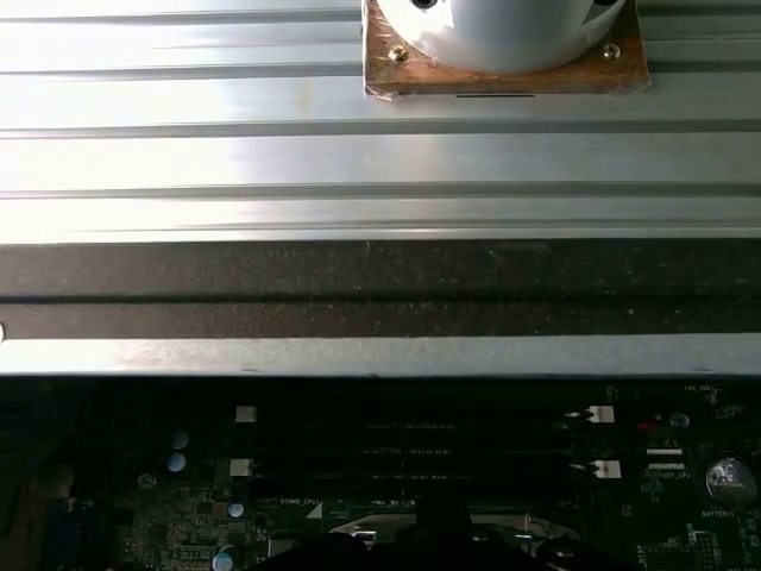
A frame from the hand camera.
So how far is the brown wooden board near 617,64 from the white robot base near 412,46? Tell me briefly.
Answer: They're about 11.5 cm apart.
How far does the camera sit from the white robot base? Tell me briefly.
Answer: Close to 26.8 cm.
